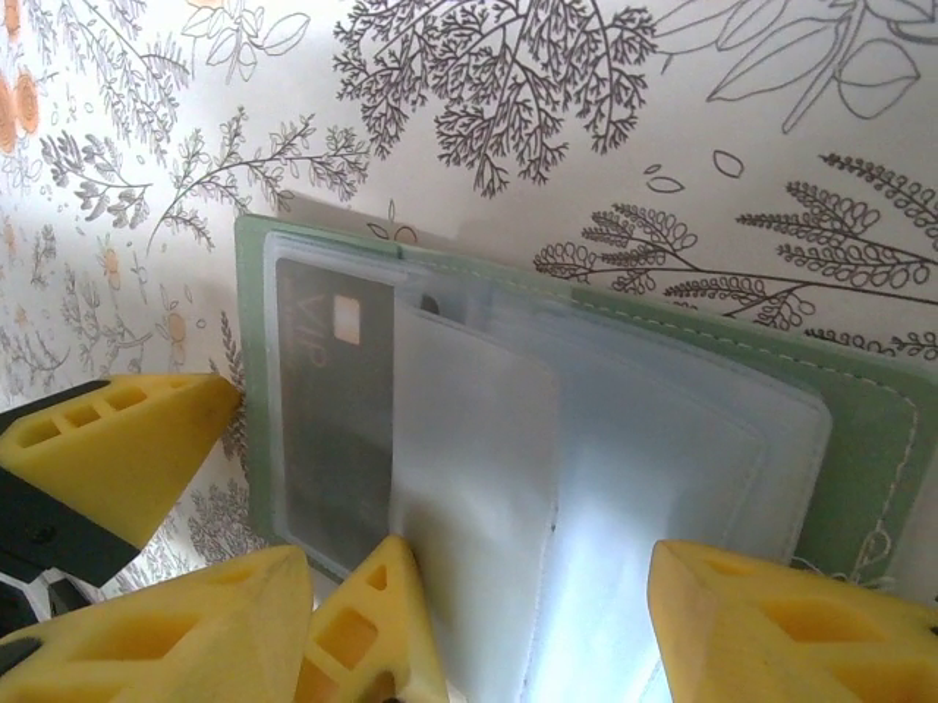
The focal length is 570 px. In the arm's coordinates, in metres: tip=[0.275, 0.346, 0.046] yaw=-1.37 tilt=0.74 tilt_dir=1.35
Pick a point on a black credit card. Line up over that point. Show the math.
Black credit card: at (333, 315)
Going straight down, the gripper lands at: (553, 519)
Gap right in the image ~ -0.060 m
Gap up in the image ~ 0.037 m
Image right, in the arm's axes = (cos(yaw), sin(yaw)) = (cos(-1.37), sin(-1.37)) = (0.199, -0.980)
Image up, in the arm's axes = (-sin(yaw), cos(yaw)) = (0.980, 0.199)
Move = gap right * image right + gap up * image up = -0.060 * (0.199, -0.980) + 0.037 * (0.980, 0.199) = (0.024, 0.066) m
Target = tip + move = (0.275, 0.346) + (0.024, 0.066) = (0.299, 0.412) m
Length of the move = sqrt(0.024**2 + 0.066**2) = 0.070 m
Lined up before moving (within 0.02 m)? 0.070 >= 0.02, so no
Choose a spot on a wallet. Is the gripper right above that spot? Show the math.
Wallet: at (532, 425)
Going straight down, the gripper lands at: (553, 519)
Gap right in the image ~ -0.002 m
Gap up in the image ~ 0.019 m
Image right, in the arm's axes = (cos(yaw), sin(yaw)) = (cos(-1.37), sin(-1.37)) = (0.199, -0.980)
Image up, in the arm's axes = (-sin(yaw), cos(yaw)) = (0.980, 0.199)
Move = gap right * image right + gap up * image up = -0.002 * (0.199, -0.980) + 0.019 * (0.980, 0.199) = (0.018, 0.006) m
Target = tip + move = (0.275, 0.346) + (0.018, 0.006) = (0.293, 0.352) m
Length of the move = sqrt(0.018**2 + 0.006**2) = 0.019 m
Lined up (within 0.02 m)? 0.019 < 0.02, so yes
